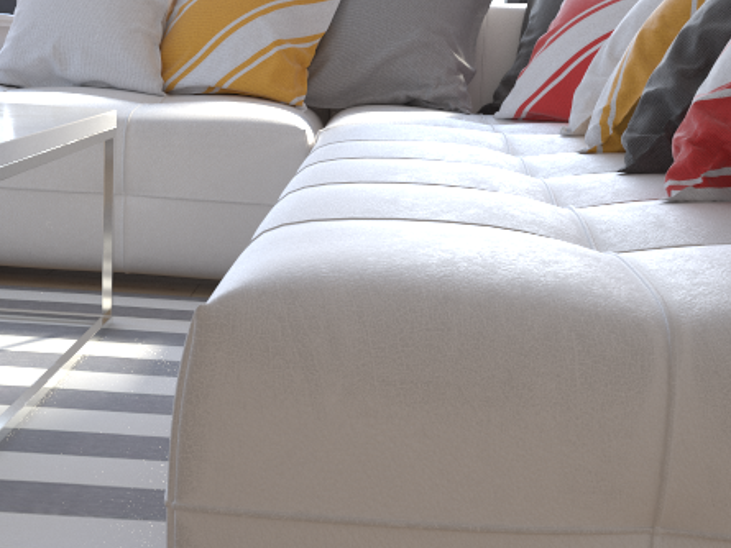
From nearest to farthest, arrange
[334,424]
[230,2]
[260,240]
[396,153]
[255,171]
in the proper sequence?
[334,424], [260,240], [396,153], [255,171], [230,2]

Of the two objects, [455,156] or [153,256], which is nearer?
[455,156]

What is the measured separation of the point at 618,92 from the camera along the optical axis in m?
2.71

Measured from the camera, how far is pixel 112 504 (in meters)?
1.88

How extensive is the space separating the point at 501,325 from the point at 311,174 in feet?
3.41

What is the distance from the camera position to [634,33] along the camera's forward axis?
10.1 ft

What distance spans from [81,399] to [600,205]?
0.91 metres

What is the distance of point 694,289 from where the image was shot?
1.32 m

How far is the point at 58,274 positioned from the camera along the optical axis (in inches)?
142

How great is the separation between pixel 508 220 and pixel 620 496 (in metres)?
0.58

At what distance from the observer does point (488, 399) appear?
119 cm

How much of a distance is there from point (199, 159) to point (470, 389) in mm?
2207

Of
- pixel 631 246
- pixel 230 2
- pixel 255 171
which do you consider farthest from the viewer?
pixel 230 2

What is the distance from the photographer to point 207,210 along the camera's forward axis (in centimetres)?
333

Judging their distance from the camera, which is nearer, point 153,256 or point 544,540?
point 544,540

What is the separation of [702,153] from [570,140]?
109 cm

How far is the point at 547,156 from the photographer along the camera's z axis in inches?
106

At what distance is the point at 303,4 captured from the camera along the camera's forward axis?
392cm

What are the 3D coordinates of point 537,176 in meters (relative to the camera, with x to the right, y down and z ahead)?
(0.30, -0.17, 2.53)

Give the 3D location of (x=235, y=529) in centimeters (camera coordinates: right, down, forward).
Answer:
(-11, 21, 121)

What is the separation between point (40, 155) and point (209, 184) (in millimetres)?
1031

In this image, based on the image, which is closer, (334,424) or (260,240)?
(334,424)

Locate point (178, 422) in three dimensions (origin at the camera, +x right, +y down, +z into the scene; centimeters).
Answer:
(-16, 12, 121)
